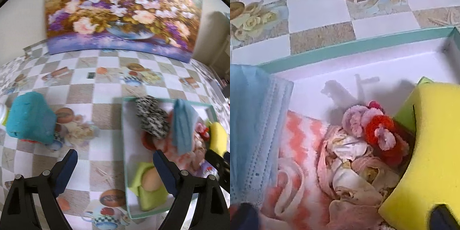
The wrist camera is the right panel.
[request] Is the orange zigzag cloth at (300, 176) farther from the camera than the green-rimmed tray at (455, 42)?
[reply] No.
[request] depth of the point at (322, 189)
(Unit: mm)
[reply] 179 mm.
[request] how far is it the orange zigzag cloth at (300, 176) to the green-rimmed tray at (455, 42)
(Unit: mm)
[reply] 173 mm.
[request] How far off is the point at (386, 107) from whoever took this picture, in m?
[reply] 0.222 m.
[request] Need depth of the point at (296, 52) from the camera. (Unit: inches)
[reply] 10.4 in.
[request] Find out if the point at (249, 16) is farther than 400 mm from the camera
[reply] No.
